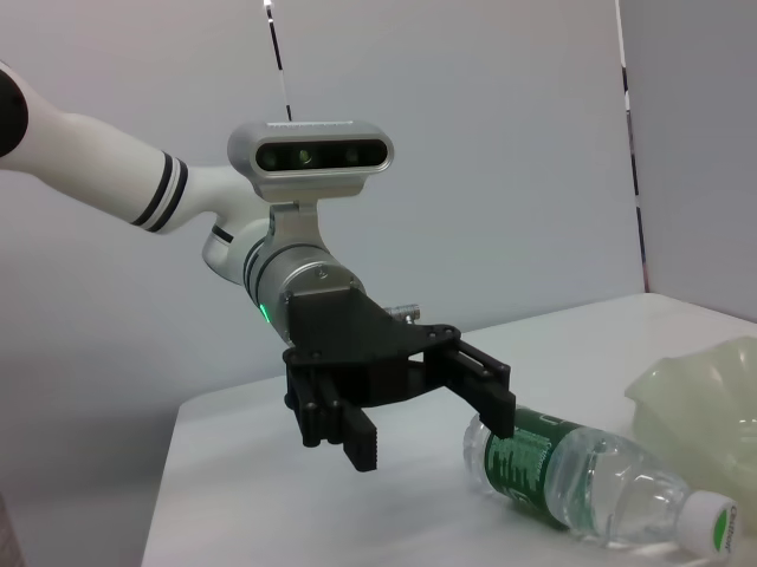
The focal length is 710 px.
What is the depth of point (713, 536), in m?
0.36
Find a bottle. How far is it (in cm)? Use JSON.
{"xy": [587, 477], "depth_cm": 40.6}
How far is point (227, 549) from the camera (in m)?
0.49
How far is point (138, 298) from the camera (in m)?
0.82
